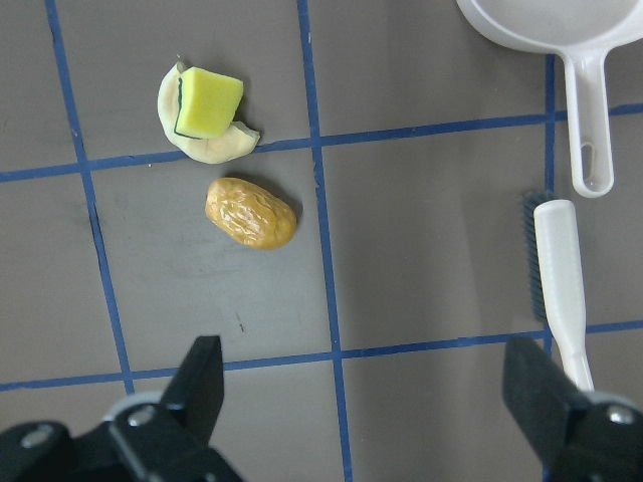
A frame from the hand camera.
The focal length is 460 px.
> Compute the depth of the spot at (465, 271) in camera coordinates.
49.7 cm.
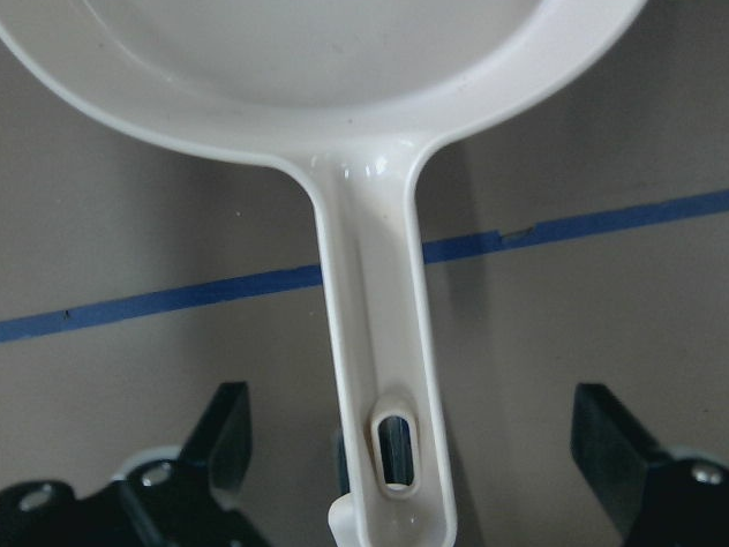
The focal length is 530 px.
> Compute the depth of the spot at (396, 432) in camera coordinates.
17.1 cm.
